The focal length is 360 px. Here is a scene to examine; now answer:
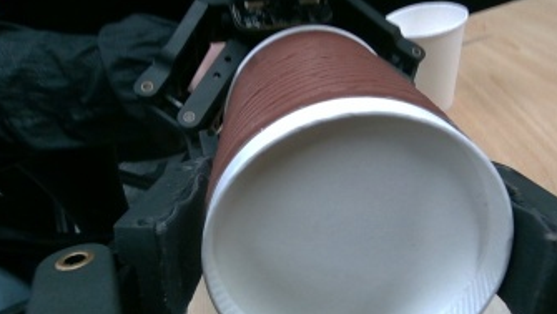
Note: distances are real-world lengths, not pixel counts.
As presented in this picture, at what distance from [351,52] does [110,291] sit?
0.286 ft

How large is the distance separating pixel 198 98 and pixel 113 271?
0.101 meters

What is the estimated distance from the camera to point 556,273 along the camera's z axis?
6.0 centimetres

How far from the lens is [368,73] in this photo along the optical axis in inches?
3.31

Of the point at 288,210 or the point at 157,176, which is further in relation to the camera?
the point at 157,176

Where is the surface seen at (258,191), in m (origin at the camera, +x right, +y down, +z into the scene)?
(-0.004, 0.007, 0.072)

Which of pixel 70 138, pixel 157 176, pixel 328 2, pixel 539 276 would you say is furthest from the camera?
pixel 157 176

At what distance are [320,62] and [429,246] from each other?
5.5cm

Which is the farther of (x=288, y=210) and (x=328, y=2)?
(x=328, y=2)

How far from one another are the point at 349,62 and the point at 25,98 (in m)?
0.342

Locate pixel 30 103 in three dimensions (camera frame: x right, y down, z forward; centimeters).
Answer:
(-21.9, -4.7, 33.8)

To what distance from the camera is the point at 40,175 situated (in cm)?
40.8

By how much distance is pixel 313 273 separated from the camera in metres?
0.079

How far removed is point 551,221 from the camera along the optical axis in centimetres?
6.0

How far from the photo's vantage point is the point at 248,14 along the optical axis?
0.170m

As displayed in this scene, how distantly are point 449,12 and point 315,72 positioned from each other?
298 mm

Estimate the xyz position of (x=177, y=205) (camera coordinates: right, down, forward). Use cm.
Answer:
(-2.0, 1.0, 7.4)

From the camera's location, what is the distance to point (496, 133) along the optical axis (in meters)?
0.305

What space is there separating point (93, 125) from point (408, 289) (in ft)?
1.111

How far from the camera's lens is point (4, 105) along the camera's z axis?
1.101 ft

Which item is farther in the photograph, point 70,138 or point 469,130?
point 70,138

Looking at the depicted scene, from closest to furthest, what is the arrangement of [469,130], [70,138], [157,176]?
[469,130], [70,138], [157,176]

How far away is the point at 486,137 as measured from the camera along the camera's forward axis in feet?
1.003
